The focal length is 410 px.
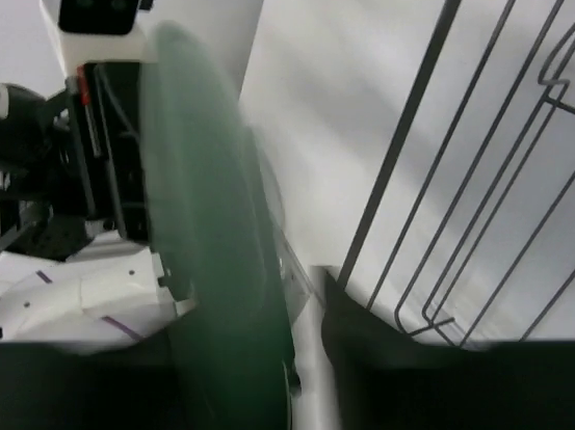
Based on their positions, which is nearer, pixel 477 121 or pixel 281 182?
pixel 477 121

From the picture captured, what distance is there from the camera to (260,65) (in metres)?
0.59

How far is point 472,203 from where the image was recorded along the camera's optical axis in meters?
0.32

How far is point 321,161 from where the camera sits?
0.48 meters

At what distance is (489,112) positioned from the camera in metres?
0.30

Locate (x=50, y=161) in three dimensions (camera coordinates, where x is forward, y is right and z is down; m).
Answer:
(0.269, -0.157, -0.035)

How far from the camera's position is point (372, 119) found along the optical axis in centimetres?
40.4

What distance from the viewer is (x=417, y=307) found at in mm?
375

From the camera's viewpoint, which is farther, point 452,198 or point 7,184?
point 452,198

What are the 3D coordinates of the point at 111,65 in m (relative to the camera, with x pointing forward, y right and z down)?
(0.214, -0.093, -0.079)

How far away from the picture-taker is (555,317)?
0.884ft

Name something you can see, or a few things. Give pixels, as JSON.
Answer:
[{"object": "blurred teal plate", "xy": [212, 231]}]

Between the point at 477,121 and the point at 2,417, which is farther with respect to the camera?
the point at 477,121

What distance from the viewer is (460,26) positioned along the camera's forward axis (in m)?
0.31

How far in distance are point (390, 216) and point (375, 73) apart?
0.457 feet

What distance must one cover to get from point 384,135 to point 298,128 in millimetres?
153

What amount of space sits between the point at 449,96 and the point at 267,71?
0.31 m

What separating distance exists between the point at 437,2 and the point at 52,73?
1.857 ft
